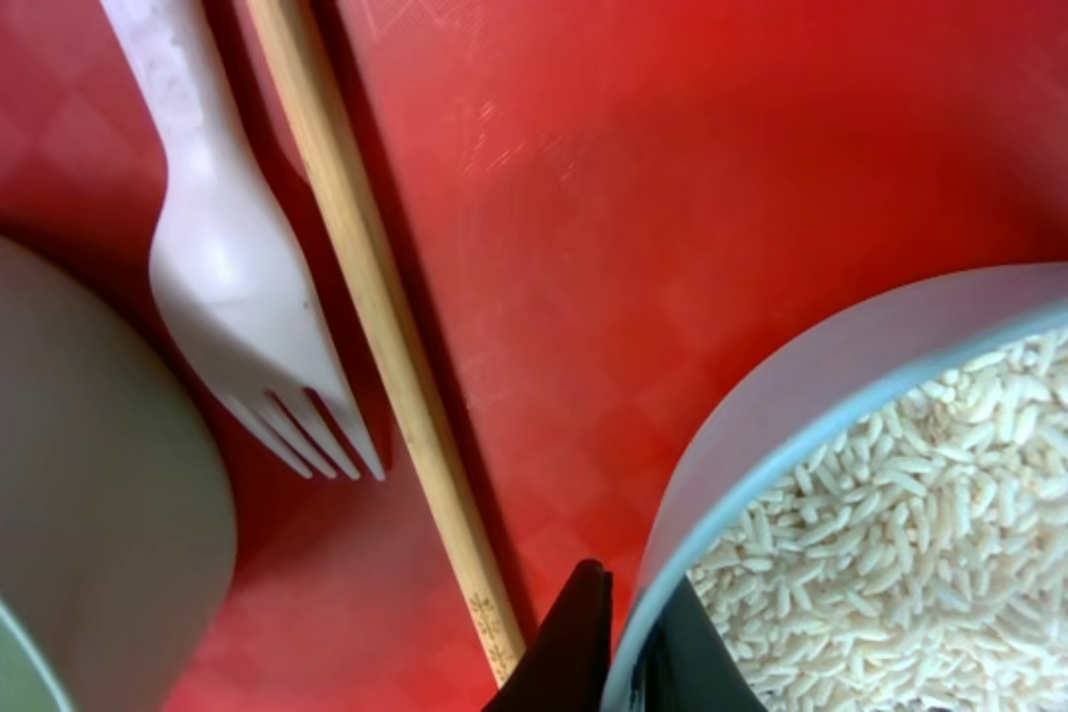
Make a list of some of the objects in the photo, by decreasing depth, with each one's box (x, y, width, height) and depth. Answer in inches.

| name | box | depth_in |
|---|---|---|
| white plastic fork | [101, 0, 281, 479] | 3.6 |
| wooden chopstick | [247, 0, 277, 686] | 3.2 |

